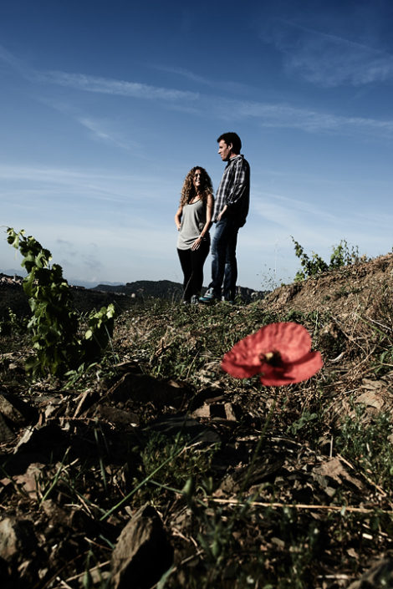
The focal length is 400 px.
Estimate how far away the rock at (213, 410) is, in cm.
234.0
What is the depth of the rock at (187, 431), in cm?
201.0
